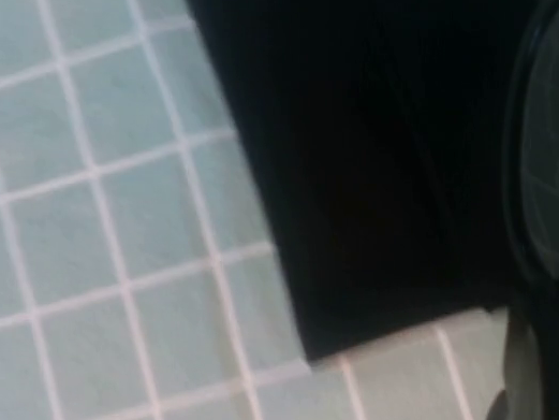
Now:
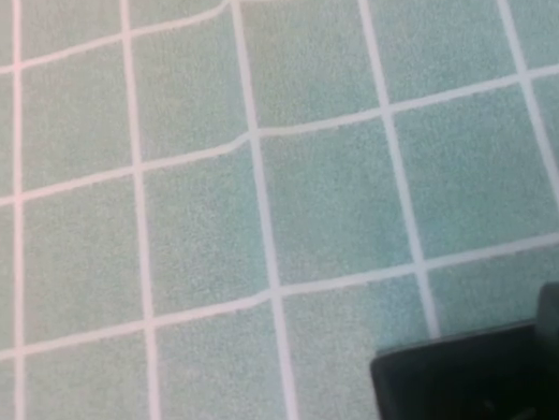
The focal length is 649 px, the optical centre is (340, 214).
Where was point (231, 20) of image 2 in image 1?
out of view
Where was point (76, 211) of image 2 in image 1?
out of view
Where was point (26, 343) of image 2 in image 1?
out of view
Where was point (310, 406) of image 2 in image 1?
[154, 24]
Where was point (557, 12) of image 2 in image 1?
out of view
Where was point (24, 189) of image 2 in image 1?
out of view
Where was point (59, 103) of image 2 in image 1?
out of view
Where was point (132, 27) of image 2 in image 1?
out of view
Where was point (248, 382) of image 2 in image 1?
[113, 14]
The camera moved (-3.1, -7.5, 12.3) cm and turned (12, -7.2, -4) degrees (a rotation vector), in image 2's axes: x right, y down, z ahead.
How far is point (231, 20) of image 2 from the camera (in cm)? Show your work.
Same point in image 1: out of view, so can't triangulate
Estimated depth ~ 22.1 cm
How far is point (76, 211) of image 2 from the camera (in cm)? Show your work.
Same point in image 1: out of view, so can't triangulate
Estimated depth ~ 20.7 cm
